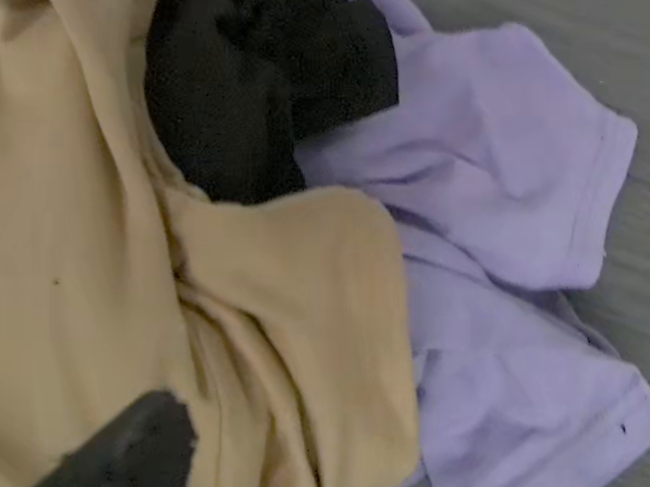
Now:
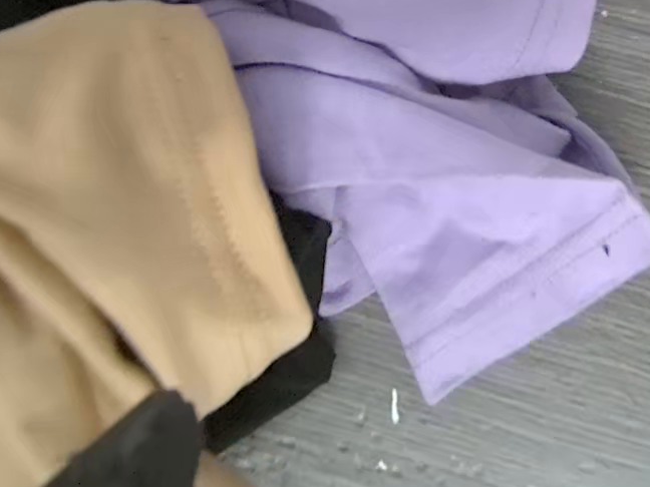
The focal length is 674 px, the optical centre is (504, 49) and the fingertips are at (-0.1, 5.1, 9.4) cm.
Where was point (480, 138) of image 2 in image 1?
[541, 323]
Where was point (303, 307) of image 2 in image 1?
[415, 442]
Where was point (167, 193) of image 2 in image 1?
[357, 325]
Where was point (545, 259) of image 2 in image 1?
[572, 440]
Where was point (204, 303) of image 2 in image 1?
[365, 417]
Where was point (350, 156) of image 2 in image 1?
[453, 327]
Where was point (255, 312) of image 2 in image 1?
[390, 437]
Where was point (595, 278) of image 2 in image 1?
[612, 456]
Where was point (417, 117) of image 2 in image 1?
[499, 301]
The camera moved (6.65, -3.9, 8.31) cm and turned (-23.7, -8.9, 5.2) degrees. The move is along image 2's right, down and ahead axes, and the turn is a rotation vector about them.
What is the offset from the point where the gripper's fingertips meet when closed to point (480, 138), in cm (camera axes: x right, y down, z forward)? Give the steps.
Match in image 1: (541, 323)
Lens distortion: small
Without the rotation = (541, 323) rotated by (23.7, 8.9, -5.2) degrees = (654, 24)
Parallax in x = 654 - 480 = 174 px
Pixels from centre = 654 - 504 = 150 px
Depth = (focal length * move right - pixels from centre * move ahead) / parallax = (674 * 6.65 - 150 * 8.31) / 174 = (4482.1 - 1246.5) / 174 = 3235.6 / 174 = 18.6 cm
Right of the camera ~ -0.7 cm
Down from the camera ~ 2.3 cm
From the fingertips = (right, down, depth) - fingertips = (-0.7, 2.3, 18.6) - (-0.1, 5.1, 9.4) = (-0.6, -2.8, 9.2) cm
Would the fingertips close on that exact spot? no
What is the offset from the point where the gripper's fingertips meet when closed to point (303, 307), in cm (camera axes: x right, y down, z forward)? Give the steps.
Match in image 1: (415, 442)
Lens distortion: small
Without the rotation = (415, 442) rotated by (23.7, 8.9, -5.2) degrees = (546, 126)
Parallax in x = 546 - 303 = 243 px
Pixels from centre = 546 - 504 = 42 px
Depth = (focal length * move right - pixels from centre * move ahead) / parallax = (674 * 6.65 - 42 * 8.31) / 243 = (4482.1 - 349.02) / 243 = 4133.08 / 243 = 17.0 cm
Right of the camera ~ -5.1 cm
Down from the camera ~ 6.1 cm
From the fingertips = (right, down, depth) - fingertips = (-5.1, 6.1, 17.0) - (-0.1, 5.1, 9.4) = (-5.0, 1.0, 7.6) cm
Would the fingertips close on that exact spot? no
